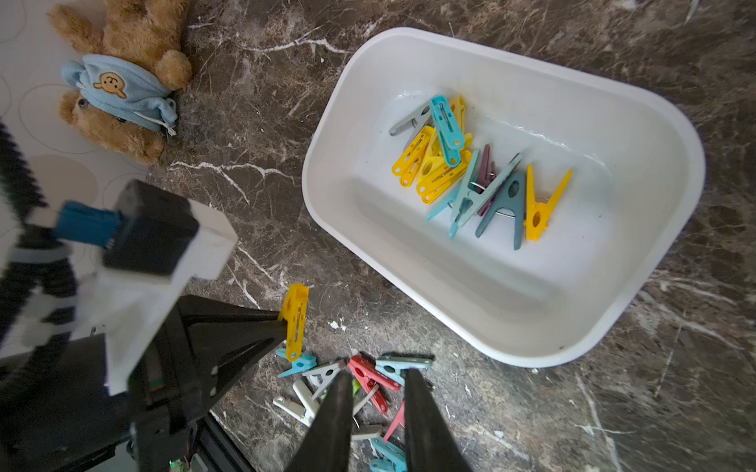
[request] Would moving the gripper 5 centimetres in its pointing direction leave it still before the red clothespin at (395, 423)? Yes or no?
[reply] yes
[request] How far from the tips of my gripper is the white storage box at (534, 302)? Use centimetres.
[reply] around 16.8 centimetres
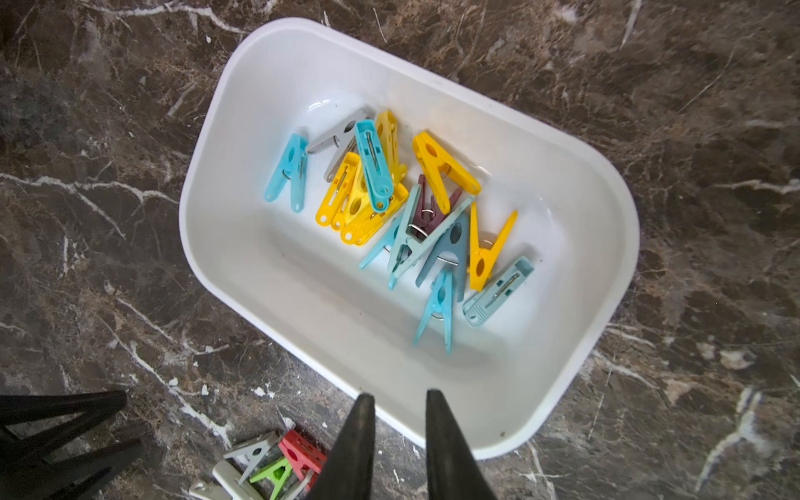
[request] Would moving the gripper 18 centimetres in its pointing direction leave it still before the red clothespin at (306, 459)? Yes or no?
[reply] no
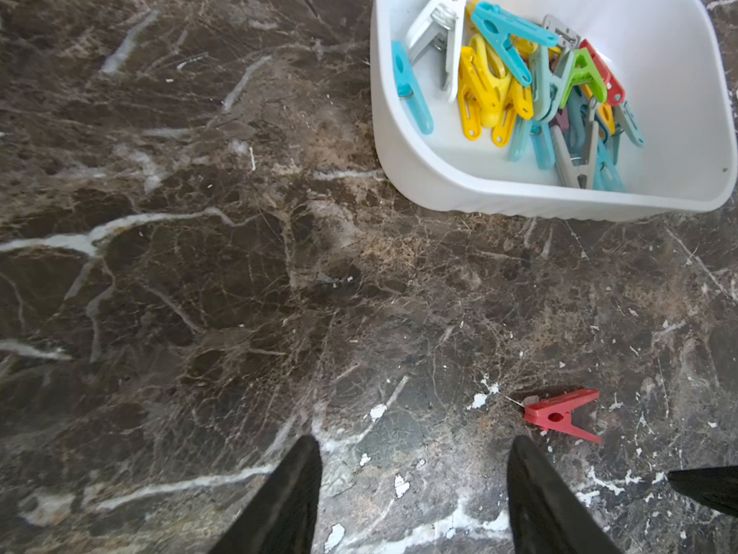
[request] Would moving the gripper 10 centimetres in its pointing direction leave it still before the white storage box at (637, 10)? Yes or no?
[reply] yes
